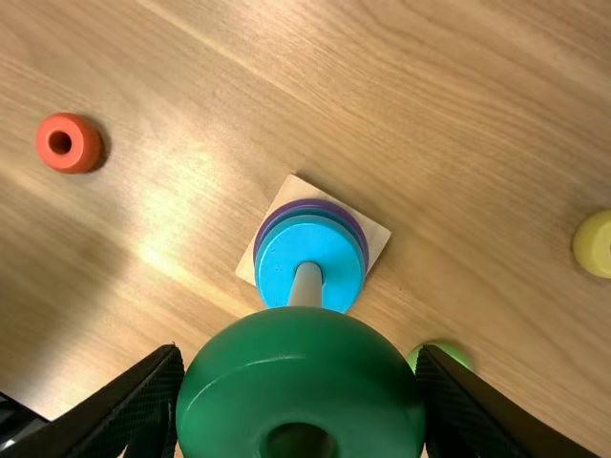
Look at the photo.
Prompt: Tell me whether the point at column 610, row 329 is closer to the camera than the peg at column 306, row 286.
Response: no

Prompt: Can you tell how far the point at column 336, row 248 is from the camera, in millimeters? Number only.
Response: 199

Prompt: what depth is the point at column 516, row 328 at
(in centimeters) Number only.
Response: 28.3

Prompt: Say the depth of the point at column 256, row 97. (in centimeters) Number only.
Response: 26.9

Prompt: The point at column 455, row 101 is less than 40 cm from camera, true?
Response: yes

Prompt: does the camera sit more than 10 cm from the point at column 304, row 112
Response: yes

